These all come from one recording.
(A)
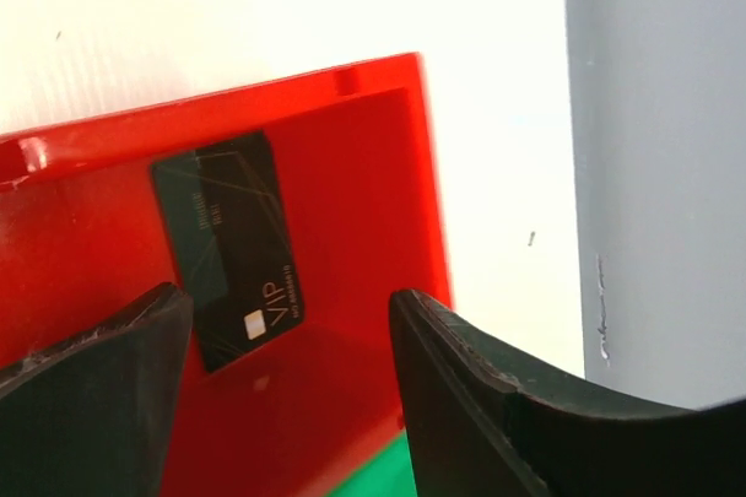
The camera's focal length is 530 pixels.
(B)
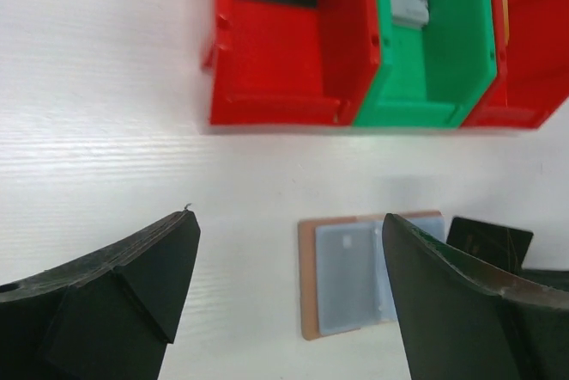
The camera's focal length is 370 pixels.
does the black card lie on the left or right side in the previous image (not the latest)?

left

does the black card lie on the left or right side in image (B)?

right

